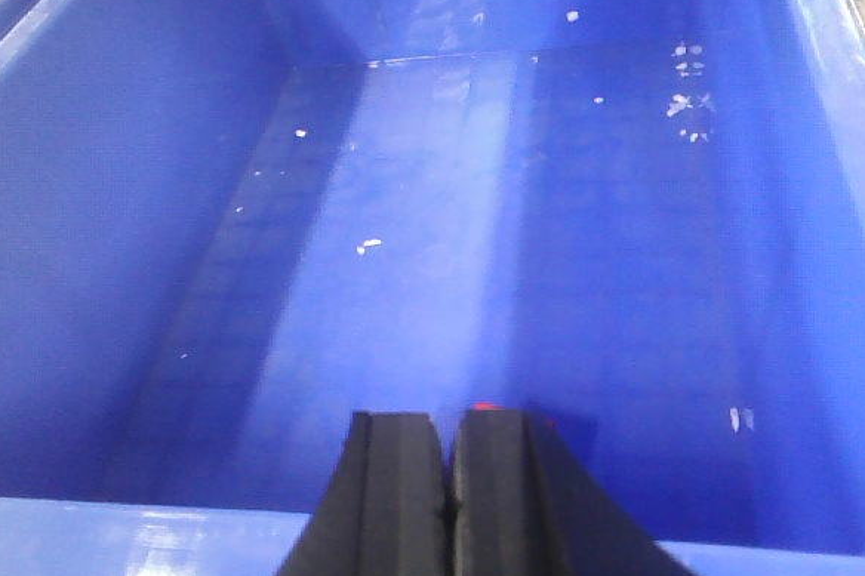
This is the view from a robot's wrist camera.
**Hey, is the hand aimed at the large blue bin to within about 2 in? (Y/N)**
N.

